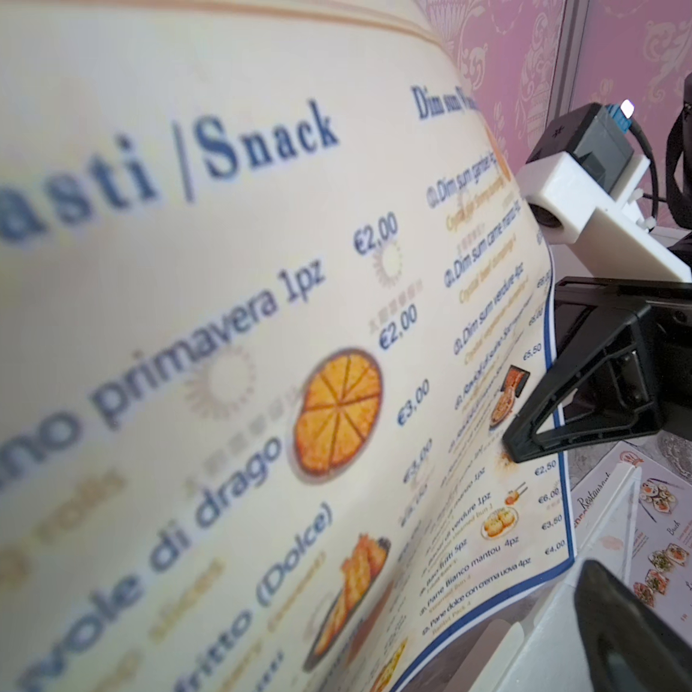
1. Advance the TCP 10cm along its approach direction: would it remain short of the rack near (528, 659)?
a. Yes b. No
b. No
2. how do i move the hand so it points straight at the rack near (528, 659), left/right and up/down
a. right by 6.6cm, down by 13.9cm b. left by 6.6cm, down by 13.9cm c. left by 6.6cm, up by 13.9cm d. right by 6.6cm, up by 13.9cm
a. right by 6.6cm, down by 13.9cm
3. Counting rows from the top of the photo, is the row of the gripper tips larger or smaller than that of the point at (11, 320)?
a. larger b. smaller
a. larger
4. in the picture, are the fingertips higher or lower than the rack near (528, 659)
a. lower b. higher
b. higher
